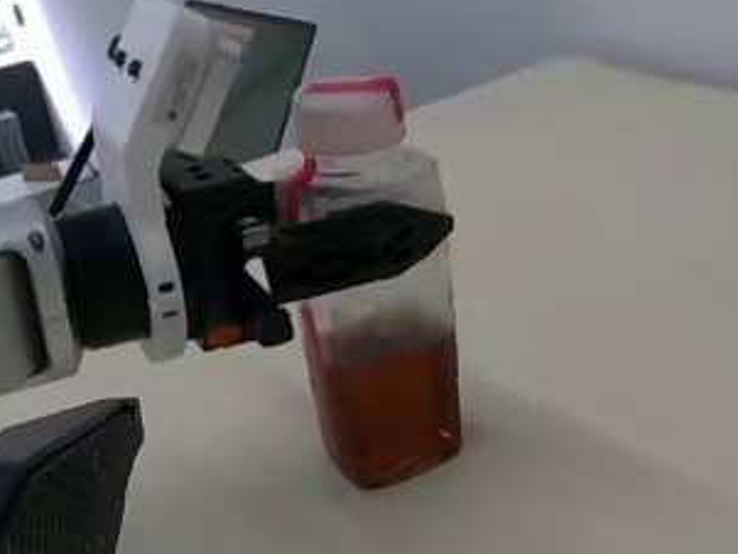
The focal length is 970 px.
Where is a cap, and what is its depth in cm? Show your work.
Pixel: (349, 116)
Edges: (294, 120), (402, 113)
Apparent span = sqrt((402 - 294)^2 + (120 - 113)^2) = 108 px
Real span: about 3.9 cm
Distance = focal length * real span / apparent span = 970 * 3.9 / 108 = 35.0 cm
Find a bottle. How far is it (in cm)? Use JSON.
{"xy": [376, 339], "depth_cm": 36.4}
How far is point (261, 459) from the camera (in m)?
0.426
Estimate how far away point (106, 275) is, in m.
0.316
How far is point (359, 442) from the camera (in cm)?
38.5
